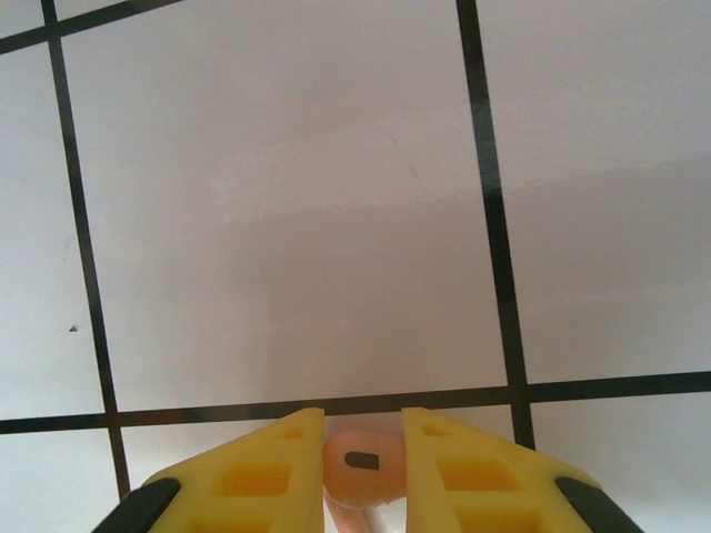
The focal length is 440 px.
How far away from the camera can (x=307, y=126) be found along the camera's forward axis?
0.318 feet

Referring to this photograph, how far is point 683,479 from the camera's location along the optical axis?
0.085 metres

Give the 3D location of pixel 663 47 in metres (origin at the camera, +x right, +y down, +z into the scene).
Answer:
(0.058, -0.042, 0.081)

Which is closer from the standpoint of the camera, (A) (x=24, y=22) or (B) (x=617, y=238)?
(B) (x=617, y=238)

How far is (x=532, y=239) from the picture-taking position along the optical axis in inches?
3.48

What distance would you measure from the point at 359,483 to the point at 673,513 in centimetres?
6.2

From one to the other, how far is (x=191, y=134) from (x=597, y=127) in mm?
88

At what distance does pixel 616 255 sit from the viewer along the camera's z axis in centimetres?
8.5

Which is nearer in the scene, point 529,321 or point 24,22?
point 529,321

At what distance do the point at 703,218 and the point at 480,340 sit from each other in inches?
1.86

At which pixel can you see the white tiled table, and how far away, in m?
[290, 222], 0.099 m

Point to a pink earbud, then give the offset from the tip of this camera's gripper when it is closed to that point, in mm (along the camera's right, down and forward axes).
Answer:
(361, 460), offset (-1, 4, -4)

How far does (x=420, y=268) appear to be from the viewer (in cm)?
9.3

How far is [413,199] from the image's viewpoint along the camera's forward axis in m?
0.093

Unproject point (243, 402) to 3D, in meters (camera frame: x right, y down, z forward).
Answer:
(-0.027, 0.031, 0.104)

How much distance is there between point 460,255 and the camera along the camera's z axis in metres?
0.092

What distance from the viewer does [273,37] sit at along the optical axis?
9.7 cm

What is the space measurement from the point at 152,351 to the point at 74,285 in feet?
0.091

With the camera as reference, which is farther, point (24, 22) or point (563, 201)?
point (24, 22)
